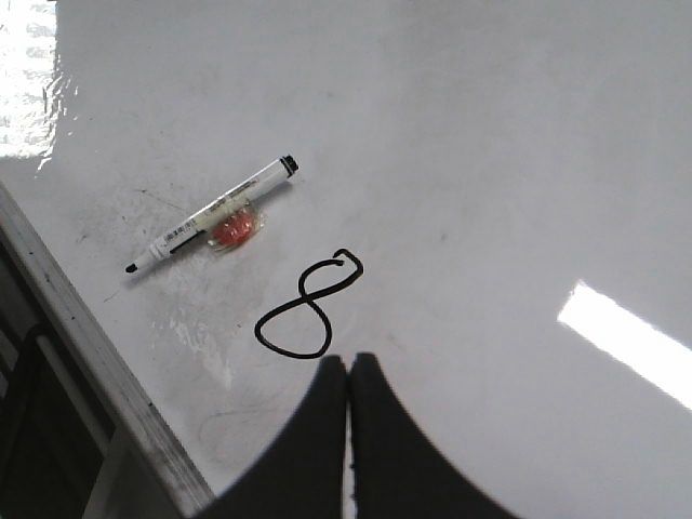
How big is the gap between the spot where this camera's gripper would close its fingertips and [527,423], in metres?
0.204

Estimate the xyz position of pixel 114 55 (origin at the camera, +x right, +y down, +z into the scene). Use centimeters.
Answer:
(-22.6, -18.4, 51.1)

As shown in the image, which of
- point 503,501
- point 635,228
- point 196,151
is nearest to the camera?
point 503,501

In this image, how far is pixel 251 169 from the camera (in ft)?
1.355

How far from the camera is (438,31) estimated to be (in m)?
0.438

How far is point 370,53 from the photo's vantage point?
444 mm

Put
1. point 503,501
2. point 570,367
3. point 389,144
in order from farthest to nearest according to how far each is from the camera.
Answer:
point 389,144 → point 570,367 → point 503,501

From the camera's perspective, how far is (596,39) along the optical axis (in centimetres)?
40.2

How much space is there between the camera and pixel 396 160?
38.9cm

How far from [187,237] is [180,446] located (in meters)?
0.141

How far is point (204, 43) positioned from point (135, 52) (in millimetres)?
70

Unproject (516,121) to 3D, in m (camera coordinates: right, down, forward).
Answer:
(0.120, -0.091, 0.383)

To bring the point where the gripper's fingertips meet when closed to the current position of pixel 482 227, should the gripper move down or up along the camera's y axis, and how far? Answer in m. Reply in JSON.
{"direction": "up", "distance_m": 0.045}

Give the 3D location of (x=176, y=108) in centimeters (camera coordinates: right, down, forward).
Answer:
(-15.0, -12.1, 46.1)

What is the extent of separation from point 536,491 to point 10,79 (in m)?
0.573

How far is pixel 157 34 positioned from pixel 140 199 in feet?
0.638

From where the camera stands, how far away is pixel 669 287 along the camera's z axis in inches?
12.05

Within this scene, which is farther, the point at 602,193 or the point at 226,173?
the point at 226,173

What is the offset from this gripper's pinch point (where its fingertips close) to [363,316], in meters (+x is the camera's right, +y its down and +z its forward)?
(0.008, 0.012, 0.219)

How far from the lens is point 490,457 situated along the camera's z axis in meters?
0.283

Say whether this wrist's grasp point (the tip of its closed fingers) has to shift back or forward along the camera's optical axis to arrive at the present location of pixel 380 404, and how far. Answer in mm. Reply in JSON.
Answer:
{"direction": "back", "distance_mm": 30}

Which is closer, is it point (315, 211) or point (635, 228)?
point (635, 228)

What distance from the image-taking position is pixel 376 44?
44.7 centimetres

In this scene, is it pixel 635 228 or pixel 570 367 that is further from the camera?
pixel 635 228

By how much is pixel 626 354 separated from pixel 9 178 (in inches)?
19.01

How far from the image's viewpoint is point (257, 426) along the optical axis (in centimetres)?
31.5
